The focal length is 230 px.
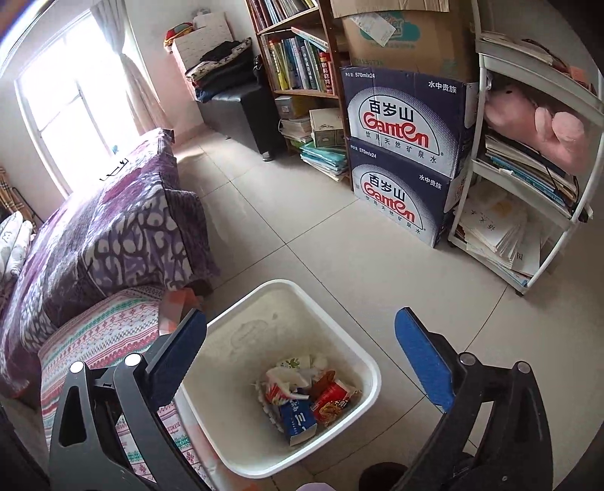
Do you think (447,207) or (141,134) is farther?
(141,134)

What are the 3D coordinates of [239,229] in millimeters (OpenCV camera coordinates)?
(-231, -65, 842)

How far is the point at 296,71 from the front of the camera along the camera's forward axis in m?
0.74

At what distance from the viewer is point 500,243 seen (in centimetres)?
42.8

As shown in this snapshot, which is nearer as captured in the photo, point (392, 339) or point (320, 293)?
point (392, 339)

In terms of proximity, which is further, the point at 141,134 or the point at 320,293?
the point at 141,134

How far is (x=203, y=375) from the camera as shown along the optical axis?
0.994ft

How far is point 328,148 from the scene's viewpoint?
2.606 ft

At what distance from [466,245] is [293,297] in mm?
505

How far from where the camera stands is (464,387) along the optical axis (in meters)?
0.05

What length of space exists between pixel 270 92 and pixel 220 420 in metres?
1.16

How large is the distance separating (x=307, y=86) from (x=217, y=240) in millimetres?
695

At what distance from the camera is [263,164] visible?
1152 millimetres

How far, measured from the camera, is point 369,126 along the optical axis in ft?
1.87

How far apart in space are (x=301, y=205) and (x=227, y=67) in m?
1.25

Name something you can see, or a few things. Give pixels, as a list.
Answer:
- white shelf rack (528,159)

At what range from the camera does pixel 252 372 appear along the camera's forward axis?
41.8 centimetres

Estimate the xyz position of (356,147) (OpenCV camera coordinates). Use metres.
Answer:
(0.167, -0.304, 0.652)
